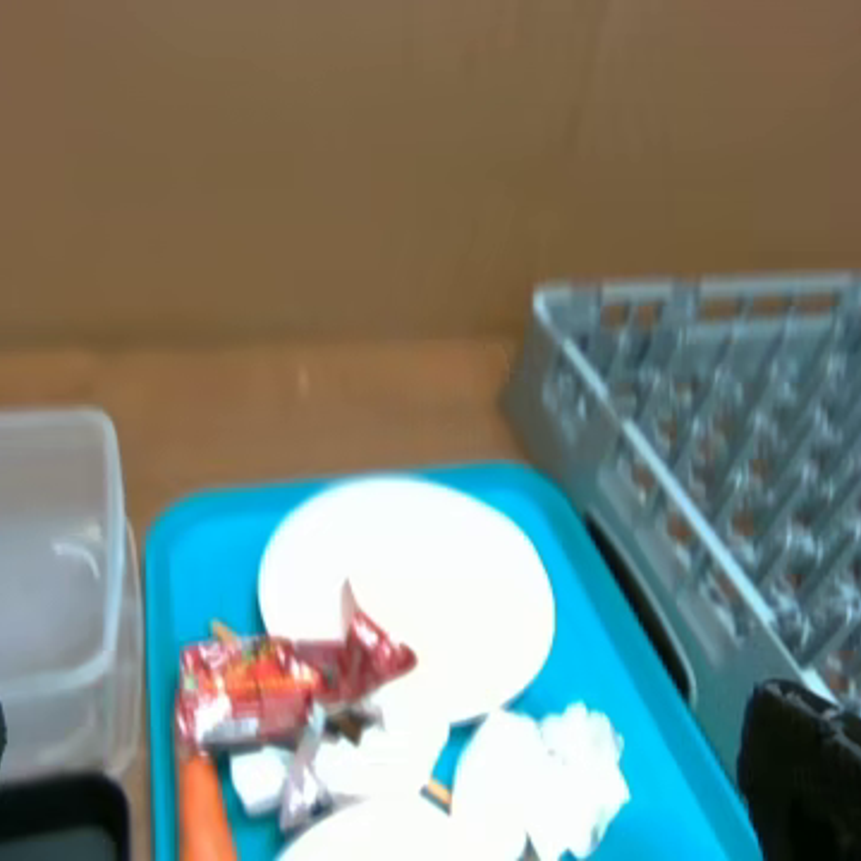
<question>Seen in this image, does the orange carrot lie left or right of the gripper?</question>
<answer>left</answer>
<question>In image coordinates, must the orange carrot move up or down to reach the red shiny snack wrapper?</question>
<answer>up</answer>
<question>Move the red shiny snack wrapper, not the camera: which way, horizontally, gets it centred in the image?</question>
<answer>right</answer>
